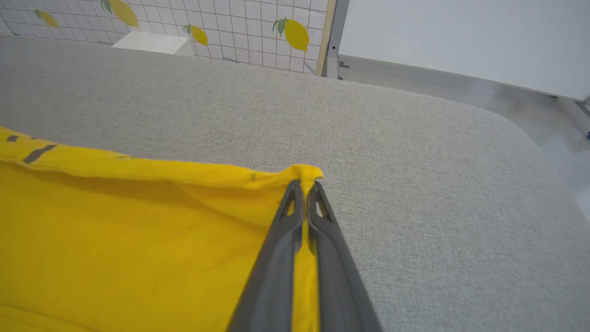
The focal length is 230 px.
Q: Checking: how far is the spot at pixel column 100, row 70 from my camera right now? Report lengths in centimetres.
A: 27.5 centimetres from the camera.
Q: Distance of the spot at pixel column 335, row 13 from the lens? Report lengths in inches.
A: The depth is 28.8 inches.
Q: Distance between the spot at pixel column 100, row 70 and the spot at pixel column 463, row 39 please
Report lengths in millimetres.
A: About 1069 millimetres, straight-line.
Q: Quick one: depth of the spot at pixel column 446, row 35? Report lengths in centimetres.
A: I'd estimate 81.1 centimetres.
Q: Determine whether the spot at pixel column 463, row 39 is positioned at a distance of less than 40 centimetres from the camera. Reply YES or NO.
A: NO.
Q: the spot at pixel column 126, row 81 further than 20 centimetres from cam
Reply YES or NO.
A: YES.
